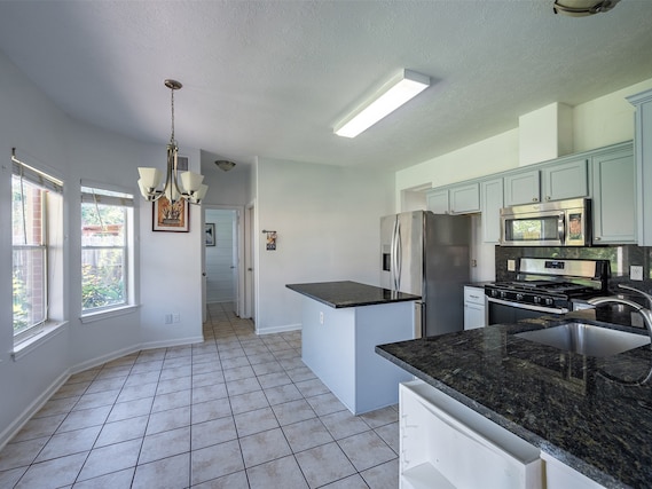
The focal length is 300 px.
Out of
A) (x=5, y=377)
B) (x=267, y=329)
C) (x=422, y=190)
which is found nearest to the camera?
(x=5, y=377)

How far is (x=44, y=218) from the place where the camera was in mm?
2878

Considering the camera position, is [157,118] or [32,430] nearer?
[32,430]

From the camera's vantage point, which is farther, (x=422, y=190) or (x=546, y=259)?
(x=422, y=190)

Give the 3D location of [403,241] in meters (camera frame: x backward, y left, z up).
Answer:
(-4.13, -1.05, 0.05)

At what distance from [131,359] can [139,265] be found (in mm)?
1119

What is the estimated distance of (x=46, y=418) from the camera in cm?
232

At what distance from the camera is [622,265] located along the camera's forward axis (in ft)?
8.72

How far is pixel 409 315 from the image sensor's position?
2.67 metres

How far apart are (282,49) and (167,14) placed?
696 millimetres

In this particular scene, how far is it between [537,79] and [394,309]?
2177 mm

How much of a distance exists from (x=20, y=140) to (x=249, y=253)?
135 inches

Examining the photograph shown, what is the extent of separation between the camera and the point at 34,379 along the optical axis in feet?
8.10

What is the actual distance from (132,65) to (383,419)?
10.7ft

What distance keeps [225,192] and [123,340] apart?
9.04ft

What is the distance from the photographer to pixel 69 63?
2.19 metres

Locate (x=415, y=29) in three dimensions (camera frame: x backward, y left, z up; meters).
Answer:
(-1.89, -0.55, 1.33)

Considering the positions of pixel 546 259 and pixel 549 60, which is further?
pixel 546 259

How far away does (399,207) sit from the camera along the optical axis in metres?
5.45

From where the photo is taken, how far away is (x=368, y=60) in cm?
218

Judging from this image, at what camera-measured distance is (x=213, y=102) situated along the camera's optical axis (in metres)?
2.78

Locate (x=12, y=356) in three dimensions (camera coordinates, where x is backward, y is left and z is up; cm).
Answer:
(-217, 227, -81)

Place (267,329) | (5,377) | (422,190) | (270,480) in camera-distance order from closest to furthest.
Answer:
(270,480), (5,377), (267,329), (422,190)
